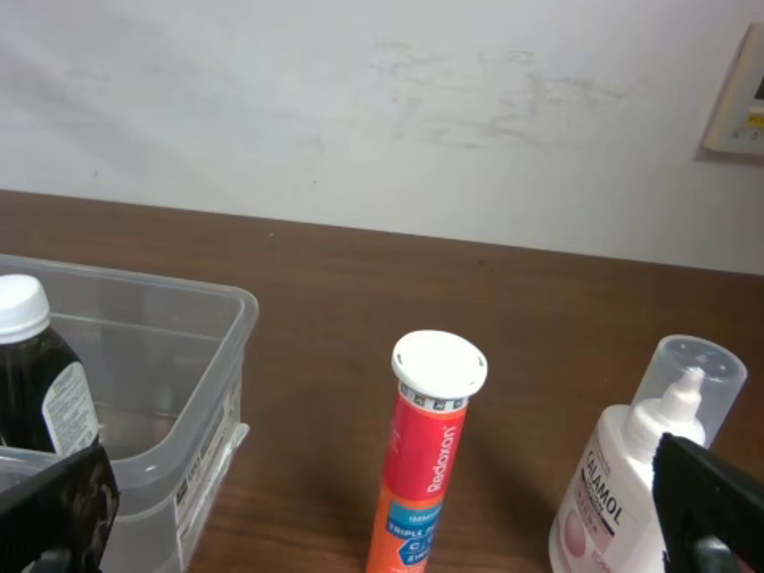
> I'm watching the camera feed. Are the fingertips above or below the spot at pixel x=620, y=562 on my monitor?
above
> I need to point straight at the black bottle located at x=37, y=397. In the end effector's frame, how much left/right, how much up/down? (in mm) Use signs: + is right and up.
(-157, -80)
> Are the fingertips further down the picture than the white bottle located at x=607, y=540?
no
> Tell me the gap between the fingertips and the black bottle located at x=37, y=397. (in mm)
217
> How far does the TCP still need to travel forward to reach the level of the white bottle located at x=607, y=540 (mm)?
82
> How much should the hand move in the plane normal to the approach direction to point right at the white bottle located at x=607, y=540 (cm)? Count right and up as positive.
(10.3, -11.8)
